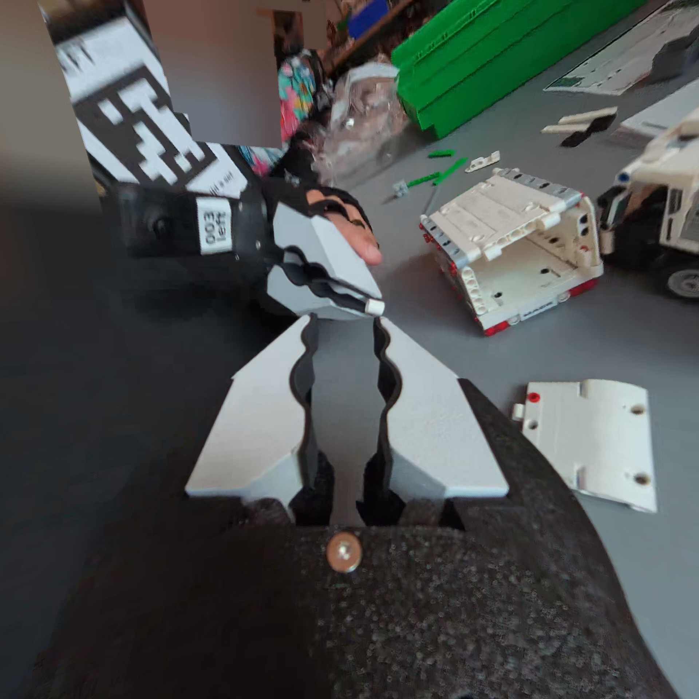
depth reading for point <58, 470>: 189 millimetres.
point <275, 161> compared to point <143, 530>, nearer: Point <143, 530>.
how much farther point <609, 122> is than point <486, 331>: 58 millimetres.
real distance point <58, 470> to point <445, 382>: 248 millimetres.
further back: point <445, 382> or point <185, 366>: Point <185, 366>.
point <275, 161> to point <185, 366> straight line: 555 millimetres.
